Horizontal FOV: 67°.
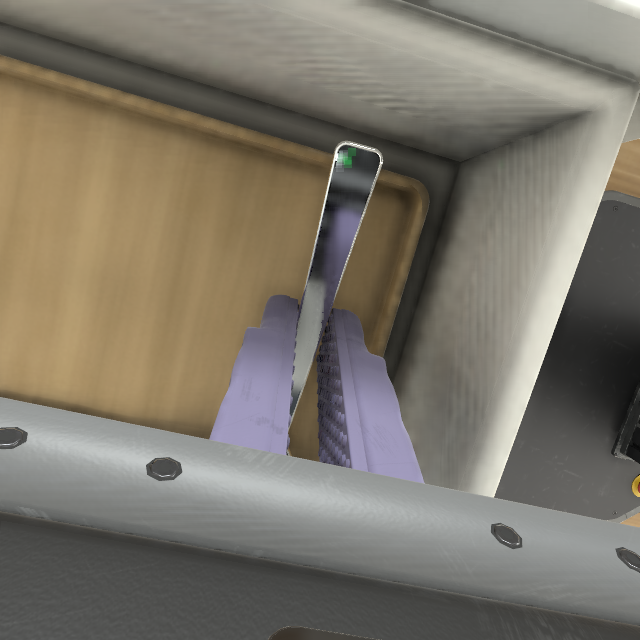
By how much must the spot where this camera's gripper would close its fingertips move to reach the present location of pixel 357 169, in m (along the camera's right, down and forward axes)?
(0.017, -0.052, -0.034)

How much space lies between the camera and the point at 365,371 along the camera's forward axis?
0.444 feet

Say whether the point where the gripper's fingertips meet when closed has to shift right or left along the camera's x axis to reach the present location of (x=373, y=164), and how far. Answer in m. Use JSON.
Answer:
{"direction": "right", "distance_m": 0.021}

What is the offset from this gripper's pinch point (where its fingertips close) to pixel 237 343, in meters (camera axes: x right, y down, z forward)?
(-0.034, 0.007, 0.041)

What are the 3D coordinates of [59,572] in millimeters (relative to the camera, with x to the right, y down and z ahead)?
(-26, 25, 48)

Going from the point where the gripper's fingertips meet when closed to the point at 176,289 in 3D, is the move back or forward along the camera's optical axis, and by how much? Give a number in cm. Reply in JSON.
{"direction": "forward", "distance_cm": 3.5}

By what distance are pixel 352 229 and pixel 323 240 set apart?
0.011 metres

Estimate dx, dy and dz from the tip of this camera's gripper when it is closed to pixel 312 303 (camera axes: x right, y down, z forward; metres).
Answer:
(0.002, -0.010, -0.011)

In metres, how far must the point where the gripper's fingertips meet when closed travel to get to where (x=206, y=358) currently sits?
0.066

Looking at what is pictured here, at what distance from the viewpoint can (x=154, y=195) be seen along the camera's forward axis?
0.212m

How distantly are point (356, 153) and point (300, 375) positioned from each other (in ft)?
0.285

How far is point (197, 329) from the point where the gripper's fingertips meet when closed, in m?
0.066

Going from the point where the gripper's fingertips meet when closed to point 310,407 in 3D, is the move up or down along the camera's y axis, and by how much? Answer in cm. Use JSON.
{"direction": "down", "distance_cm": 3.9}

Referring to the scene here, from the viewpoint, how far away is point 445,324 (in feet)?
0.625

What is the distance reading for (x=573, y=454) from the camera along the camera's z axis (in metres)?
0.820

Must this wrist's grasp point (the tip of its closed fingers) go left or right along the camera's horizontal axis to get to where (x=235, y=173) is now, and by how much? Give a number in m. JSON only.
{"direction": "left", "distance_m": 0.033}

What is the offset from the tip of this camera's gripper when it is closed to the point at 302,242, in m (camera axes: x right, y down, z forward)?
(-0.003, -0.040, 0.035)

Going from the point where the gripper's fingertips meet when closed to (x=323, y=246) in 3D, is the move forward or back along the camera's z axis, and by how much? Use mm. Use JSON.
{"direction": "back", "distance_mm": 21}

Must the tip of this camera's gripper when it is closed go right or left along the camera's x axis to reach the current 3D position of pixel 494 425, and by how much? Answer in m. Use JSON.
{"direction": "right", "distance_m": 0.055}
